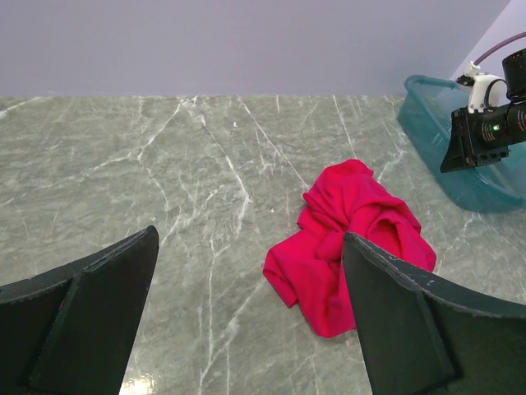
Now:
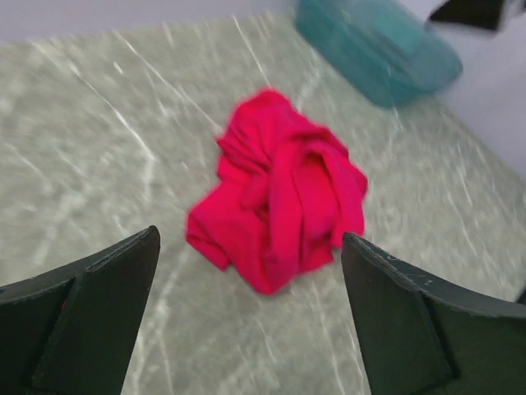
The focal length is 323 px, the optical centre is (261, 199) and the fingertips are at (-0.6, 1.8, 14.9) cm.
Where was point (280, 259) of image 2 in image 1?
[343, 306]
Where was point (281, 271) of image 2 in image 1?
[342, 319]
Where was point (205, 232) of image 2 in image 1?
[281, 269]
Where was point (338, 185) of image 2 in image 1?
[406, 254]
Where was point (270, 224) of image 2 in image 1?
[340, 274]
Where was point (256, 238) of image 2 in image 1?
[324, 284]
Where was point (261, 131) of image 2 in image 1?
[344, 194]
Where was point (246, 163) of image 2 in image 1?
[326, 219]
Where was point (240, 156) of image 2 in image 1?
[321, 212]
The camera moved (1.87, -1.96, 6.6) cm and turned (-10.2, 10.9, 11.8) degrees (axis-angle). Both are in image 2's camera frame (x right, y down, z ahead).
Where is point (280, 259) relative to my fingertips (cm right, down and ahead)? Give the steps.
Same point in image 1: (343, 306)
Lens distortion: small
With the camera's turn undone = (343, 306) rotated by (10.2, -10.9, -11.8) degrees = (291, 232)
Disparity in y = 232 - 259 = -27 px
Pixels from centre = 232 - 199 = 33 px
Depth = (focal length * move down - pixels from centre * move ahead) / disparity = (323 * (-1.96) - 33 * 6.6) / (-27) = (-633.08 - 217.8) / (-27) = -850.88 / (-27) = 31.5 cm
Right of the camera = (x - centre x) * depth / focal length = (280 - 261) * 31.5 / 323 = 1.9 cm
Down from the camera = (y - centre y) * depth / focal length = (259 - 199) * 31.5 / 323 = 5.9 cm
Offset = (right, down, depth) - fingertips = (1.9, 5.9, 31.5) - (-0.6, 1.8, 14.9) = (2.5, 4.1, 16.6) cm
Would closing now pinch that exact spot? no
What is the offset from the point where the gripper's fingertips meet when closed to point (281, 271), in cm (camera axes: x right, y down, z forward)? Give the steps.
Same point in image 1: (342, 319)
Lens distortion: small
With the camera's turn undone = (342, 319) rotated by (10.2, -10.9, -11.8) degrees = (292, 243)
Disparity in y = 243 - 271 = -28 px
Pixels from centre = 243 - 199 = 44 px
Depth = (focal length * move down - pixels from centre * move ahead) / disparity = (323 * (-1.96) - 44 * 6.6) / (-28) = (-633.08 - 290.4) / (-28) = -923.48 / (-28) = 33.0 cm
Right of the camera = (x - centre x) * depth / focal length = (281 - 261) * 33.0 / 323 = 2.0 cm
Down from the camera = (y - centre y) * depth / focal length = (271 - 199) * 33.0 / 323 = 7.4 cm
Offset = (right, down, depth) - fingertips = (2.0, 7.4, 33.0) - (-0.6, 1.8, 14.9) = (2.6, 5.6, 18.1) cm
Would closing now pinch that exact spot? no
